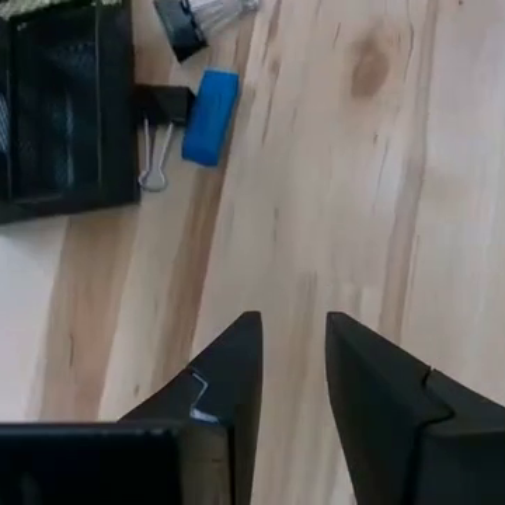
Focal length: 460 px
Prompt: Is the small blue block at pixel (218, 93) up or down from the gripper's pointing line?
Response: Up

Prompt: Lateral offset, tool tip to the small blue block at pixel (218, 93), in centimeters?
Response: Left 3.3 cm

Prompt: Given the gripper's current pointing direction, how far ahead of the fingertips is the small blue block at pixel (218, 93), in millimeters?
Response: Approx. 159 mm

